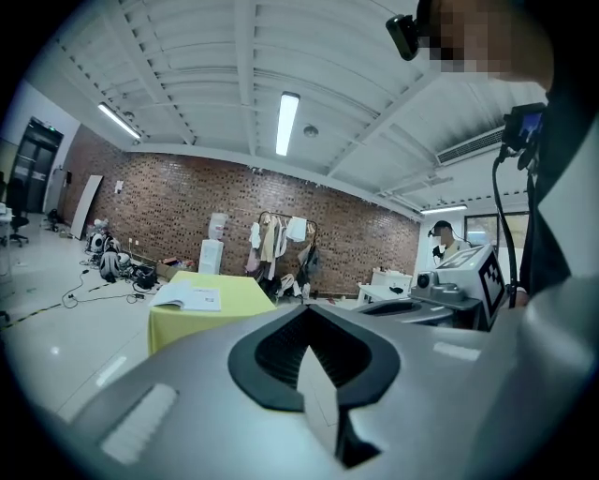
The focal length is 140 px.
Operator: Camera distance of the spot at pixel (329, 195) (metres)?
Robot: 3.03
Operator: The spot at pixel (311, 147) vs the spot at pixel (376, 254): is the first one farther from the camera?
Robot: no
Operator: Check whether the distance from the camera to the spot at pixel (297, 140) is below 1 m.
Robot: no
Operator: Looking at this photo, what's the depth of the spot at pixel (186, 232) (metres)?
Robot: 2.30
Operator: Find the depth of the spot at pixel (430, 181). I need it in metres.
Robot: 2.16
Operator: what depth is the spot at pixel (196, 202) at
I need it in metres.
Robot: 2.35
